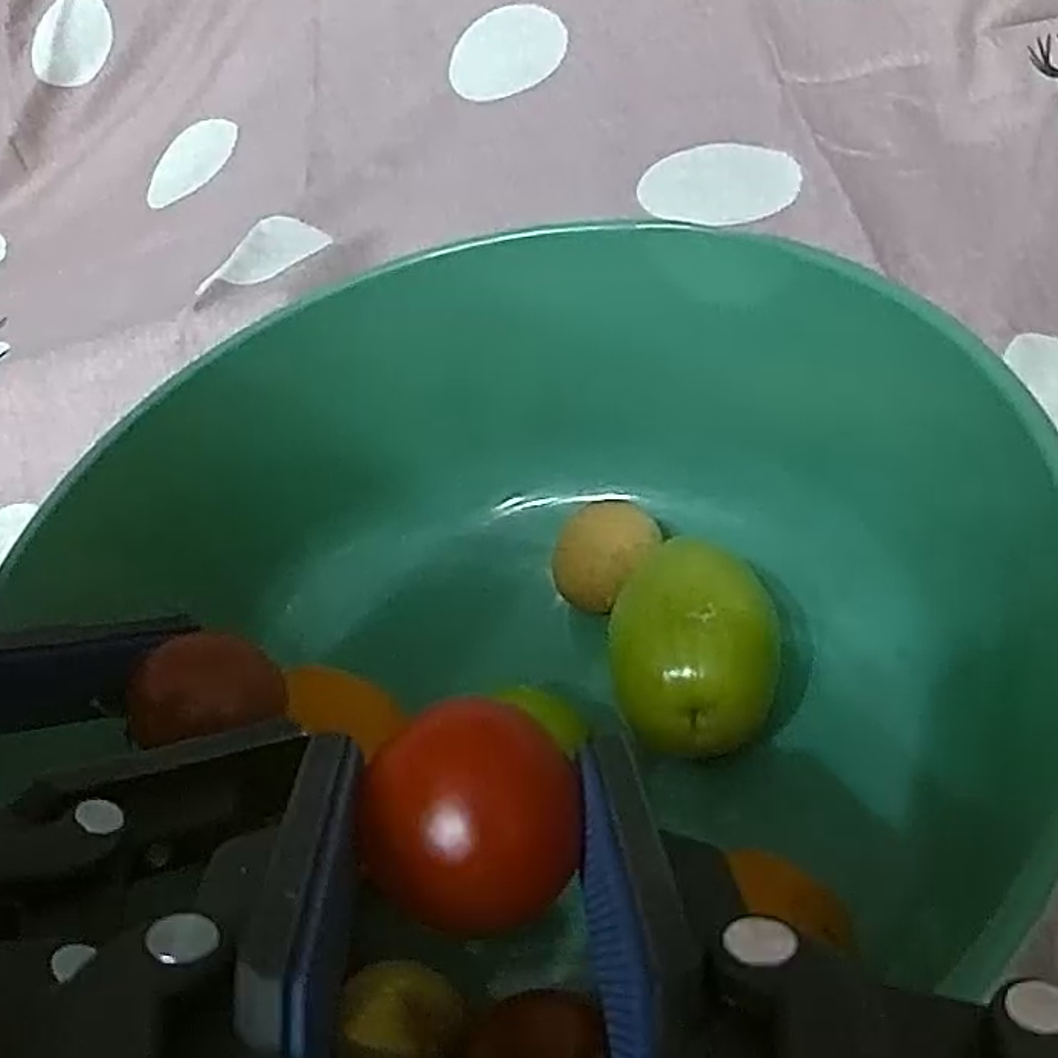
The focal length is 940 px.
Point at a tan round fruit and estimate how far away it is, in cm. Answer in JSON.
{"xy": [609, 539], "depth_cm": 21.9}
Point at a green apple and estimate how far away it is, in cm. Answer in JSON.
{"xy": [695, 649], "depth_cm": 17.8}
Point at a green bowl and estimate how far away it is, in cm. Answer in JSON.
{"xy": [356, 484], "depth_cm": 24.6}
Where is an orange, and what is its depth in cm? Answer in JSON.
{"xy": [771, 883], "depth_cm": 13.8}
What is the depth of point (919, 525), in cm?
17.4
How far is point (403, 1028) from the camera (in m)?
0.148
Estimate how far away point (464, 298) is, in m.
0.224
